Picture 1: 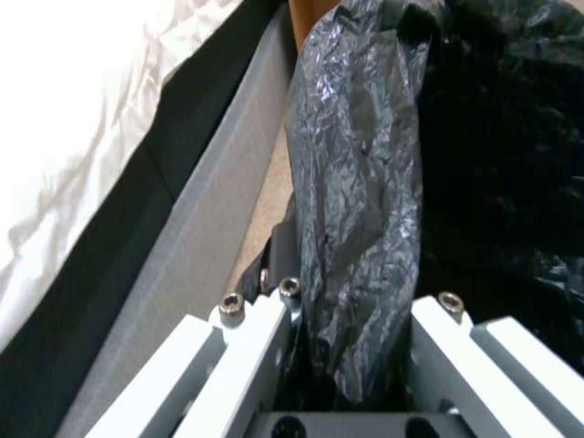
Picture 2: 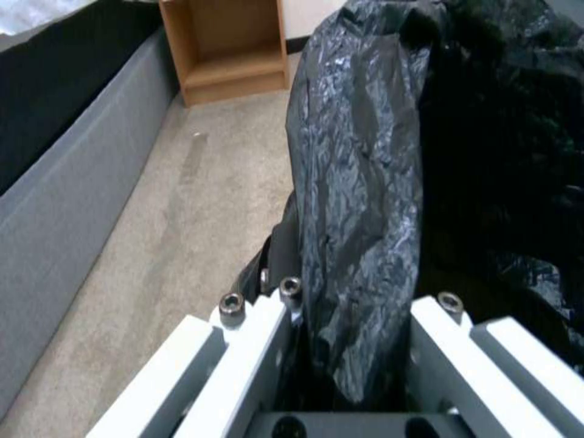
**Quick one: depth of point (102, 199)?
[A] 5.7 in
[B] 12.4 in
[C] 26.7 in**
C

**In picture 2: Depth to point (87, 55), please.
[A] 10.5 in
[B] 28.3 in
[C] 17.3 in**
B

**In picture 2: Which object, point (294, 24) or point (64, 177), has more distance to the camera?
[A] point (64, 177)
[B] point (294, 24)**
B

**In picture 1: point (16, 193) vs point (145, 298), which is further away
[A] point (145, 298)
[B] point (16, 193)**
A

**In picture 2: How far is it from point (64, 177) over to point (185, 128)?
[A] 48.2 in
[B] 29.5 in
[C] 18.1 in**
C

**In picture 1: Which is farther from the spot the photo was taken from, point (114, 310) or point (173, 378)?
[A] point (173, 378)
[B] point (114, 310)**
B

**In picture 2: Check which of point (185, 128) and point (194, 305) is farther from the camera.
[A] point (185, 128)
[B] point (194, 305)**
A

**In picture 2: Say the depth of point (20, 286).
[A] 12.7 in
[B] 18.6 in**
B

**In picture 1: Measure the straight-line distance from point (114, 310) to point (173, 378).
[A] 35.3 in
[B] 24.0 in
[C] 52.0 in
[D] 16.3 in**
D

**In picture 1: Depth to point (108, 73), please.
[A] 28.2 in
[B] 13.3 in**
B

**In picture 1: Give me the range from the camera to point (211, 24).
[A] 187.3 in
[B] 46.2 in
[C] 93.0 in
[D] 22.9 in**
D

